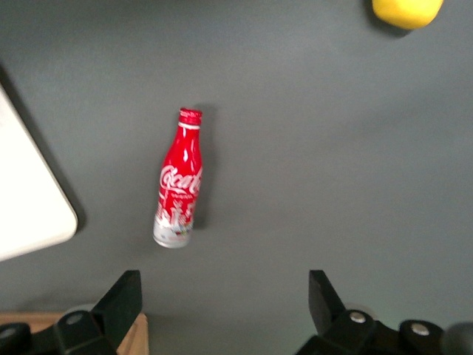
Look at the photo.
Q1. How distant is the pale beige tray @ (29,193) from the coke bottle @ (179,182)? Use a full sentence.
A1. The pale beige tray lies at a distance from the coke bottle of about 22.2 centimeters.

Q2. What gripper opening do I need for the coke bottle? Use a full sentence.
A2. Side to side, the width of the coke bottle is about 5.1 centimeters.

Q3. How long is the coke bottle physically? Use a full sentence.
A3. A ruler laid along the coke bottle would read about 18.4 centimeters.

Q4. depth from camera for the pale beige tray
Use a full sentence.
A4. From the viewpoint of this photo, the pale beige tray is 39.0 centimeters away.

